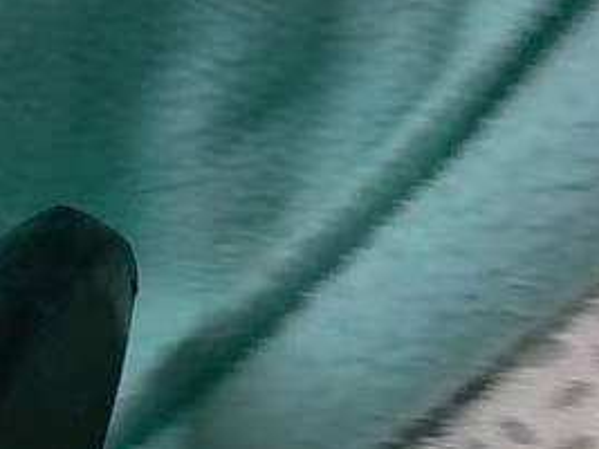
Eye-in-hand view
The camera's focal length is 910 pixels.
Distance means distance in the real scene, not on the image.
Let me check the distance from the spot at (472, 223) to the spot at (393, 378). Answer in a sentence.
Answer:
They're about 2.1 cm apart.
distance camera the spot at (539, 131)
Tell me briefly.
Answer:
10.9 cm or so.
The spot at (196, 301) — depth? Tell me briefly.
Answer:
About 11.5 cm from the camera.
